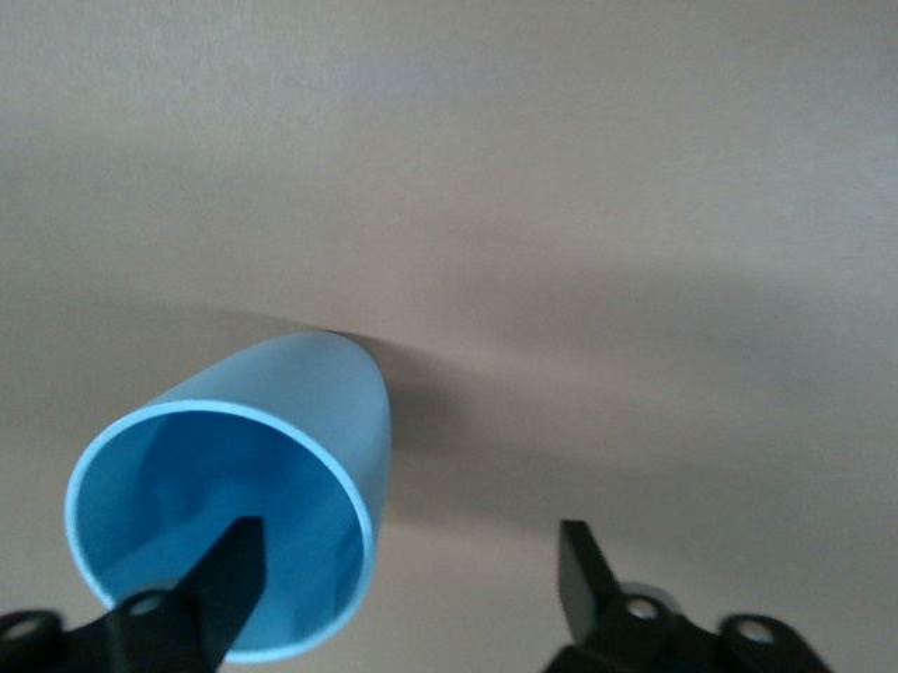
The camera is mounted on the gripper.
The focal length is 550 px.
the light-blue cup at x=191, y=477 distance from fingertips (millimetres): 84
